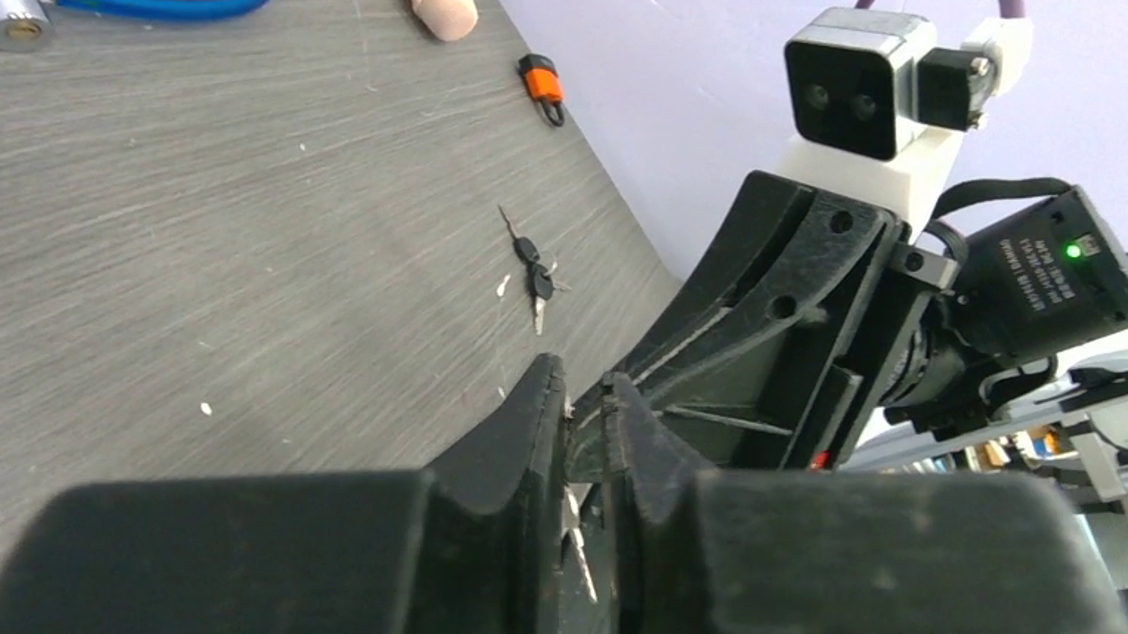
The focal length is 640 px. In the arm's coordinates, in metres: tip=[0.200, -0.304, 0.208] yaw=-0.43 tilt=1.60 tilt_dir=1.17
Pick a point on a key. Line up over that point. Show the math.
Key: at (527, 251)
Going straight down, the gripper lands at: (196, 579)
Offset right in the picture ~ 0.141 m
Offset up in the picture ~ 0.292 m
Picture right, in the arm's axes = (cos(yaw), sin(yaw)) = (cos(-0.43), sin(-0.43)) = (0.909, -0.417)
Picture up, in the arm's axes = (-sin(yaw), cos(yaw)) = (0.417, 0.909)
Move = offset right * picture right + offset up * picture up = 0.141 * (0.909, -0.417) + 0.292 * (0.417, 0.909) = (0.250, 0.207) m
Goal = tip + move = (0.200, -0.304) + (0.250, 0.207) = (0.450, -0.097) m
Distance to move = sqrt(0.250**2 + 0.207**2) = 0.325 m
Lined up already (within 0.02 m)? 0.325 >= 0.02, so no
